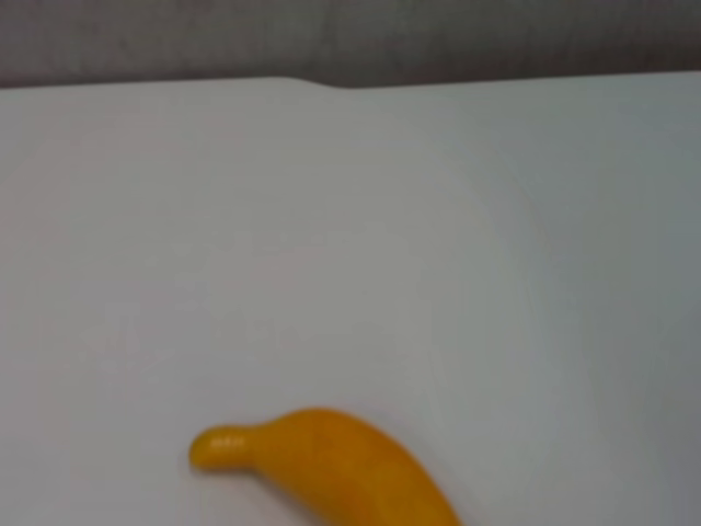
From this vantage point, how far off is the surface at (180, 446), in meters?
0.267
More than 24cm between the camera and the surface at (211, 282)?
Yes
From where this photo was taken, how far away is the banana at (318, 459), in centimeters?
24.1
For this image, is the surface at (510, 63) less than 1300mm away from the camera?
Yes
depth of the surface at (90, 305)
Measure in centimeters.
32.5
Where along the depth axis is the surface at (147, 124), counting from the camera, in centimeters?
45.5
